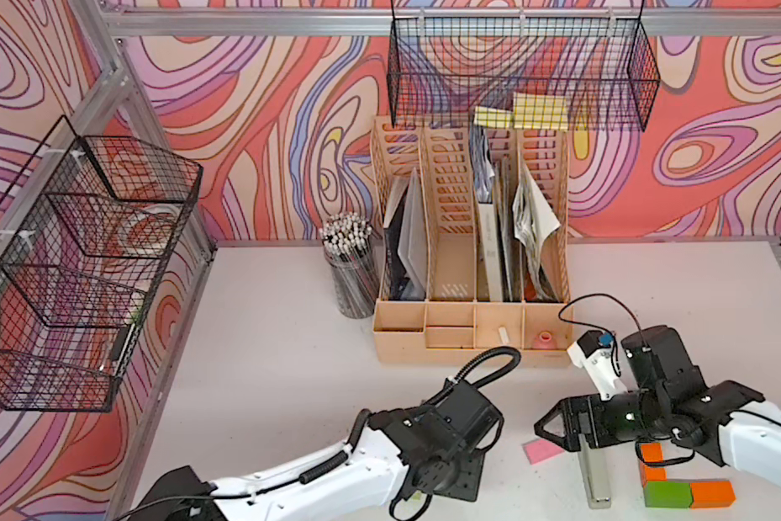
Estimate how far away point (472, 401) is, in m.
0.674
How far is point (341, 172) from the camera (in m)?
1.149
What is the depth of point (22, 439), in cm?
77.5
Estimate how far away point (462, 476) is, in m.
0.772
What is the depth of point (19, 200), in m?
0.749
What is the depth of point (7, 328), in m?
0.703
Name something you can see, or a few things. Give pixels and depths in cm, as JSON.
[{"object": "dark green block near organizer", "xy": [666, 494], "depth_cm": 91.3}, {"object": "clear cup of pencils", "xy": [351, 247], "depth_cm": 97.7}, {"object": "beige desk organizer", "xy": [477, 219], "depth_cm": 88.0}, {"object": "yellow sticky note block", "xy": [528, 114], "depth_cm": 84.4}, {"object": "black white stapler", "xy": [596, 467], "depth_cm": 89.8}]
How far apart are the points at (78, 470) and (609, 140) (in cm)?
99.2
